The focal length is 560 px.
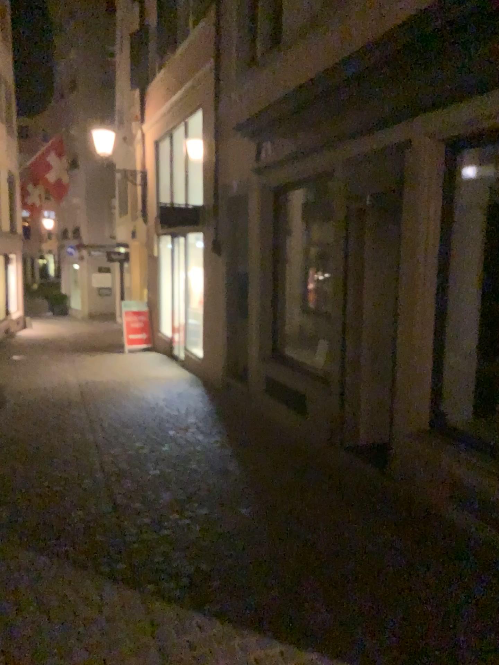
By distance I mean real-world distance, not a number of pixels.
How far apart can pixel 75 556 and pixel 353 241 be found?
3.25m

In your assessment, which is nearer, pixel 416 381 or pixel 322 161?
pixel 416 381

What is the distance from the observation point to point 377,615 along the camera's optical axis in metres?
2.59

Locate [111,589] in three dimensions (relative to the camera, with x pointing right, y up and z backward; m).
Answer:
(-0.70, -1.36, -2.89)

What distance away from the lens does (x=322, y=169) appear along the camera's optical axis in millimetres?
4930

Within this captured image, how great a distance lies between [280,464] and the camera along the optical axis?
15.4ft

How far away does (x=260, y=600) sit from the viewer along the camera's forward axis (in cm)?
275

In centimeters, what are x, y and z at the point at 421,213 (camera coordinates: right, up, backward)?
(119, 77, -386)

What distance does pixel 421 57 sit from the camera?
367 cm

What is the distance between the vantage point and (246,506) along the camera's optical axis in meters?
3.87

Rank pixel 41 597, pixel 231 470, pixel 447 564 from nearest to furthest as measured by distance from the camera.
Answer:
pixel 41 597
pixel 447 564
pixel 231 470

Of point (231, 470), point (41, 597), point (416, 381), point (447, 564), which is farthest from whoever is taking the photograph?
point (231, 470)

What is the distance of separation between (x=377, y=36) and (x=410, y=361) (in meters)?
2.26

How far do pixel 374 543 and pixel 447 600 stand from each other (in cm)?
67

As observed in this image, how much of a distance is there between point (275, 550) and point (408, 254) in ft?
7.10

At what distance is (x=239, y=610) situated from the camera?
2664 mm

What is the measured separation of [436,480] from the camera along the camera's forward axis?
12.2 ft

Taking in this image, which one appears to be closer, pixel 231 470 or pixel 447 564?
pixel 447 564

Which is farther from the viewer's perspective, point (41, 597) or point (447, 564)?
point (447, 564)

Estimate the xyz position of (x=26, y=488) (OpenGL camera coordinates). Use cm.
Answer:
(-167, -122, -420)

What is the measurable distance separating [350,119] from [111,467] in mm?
3475

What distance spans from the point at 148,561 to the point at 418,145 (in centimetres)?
315

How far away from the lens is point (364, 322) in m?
4.99
